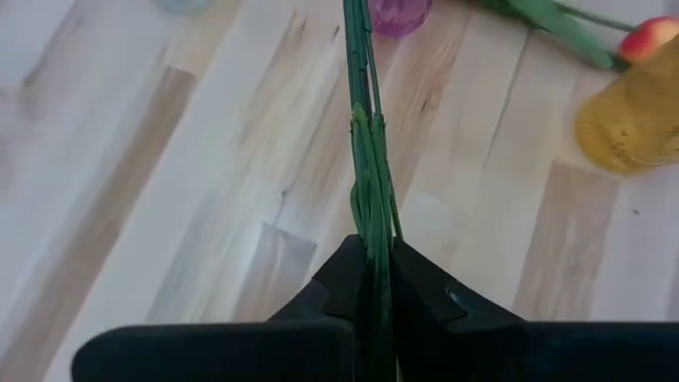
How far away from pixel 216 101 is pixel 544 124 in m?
0.242

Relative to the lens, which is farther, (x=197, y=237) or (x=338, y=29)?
(x=338, y=29)

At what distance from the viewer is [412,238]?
232mm

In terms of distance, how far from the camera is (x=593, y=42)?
24.5cm

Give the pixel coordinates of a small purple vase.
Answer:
(400, 11)

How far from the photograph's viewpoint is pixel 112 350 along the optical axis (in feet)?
0.114

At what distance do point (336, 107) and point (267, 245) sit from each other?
111 mm

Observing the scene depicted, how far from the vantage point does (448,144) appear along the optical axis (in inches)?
9.65

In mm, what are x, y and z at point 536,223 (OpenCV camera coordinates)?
(131, 20, 231)

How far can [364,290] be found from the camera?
0.075 meters

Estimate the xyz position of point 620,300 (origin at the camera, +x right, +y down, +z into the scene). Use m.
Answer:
(0.178, 0.069, 0.218)

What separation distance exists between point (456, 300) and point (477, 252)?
17.8 centimetres

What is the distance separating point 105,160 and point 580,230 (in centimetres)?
34.0

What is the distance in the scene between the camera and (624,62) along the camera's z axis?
24.6 centimetres

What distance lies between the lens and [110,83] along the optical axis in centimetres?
26.5

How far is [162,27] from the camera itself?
0.275 m

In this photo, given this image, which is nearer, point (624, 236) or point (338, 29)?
point (624, 236)
